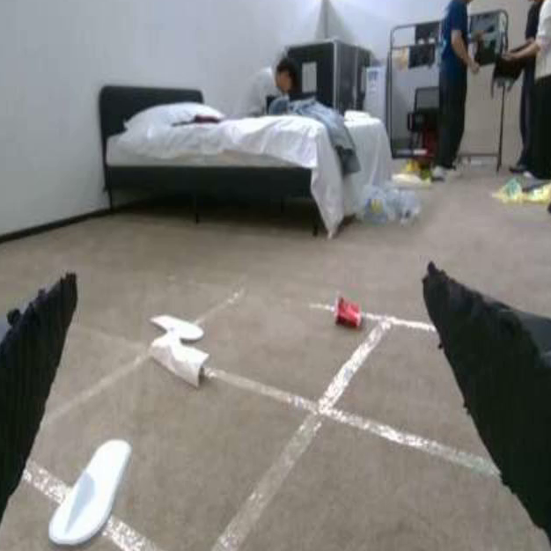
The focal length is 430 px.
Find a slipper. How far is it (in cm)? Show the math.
Location: (81, 517)
Edges: (62, 545), (129, 445)
Size in pixels = √((129 - 62)² + (545 - 445)²) = 120 px
Physical size ≈ 25.1 cm
Depth = focal length · physical size / size in pixels = 430 · 25.1 / 120 = 89.9 cm
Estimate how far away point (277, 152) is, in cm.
277.8
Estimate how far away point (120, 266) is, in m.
2.389
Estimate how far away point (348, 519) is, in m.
0.802
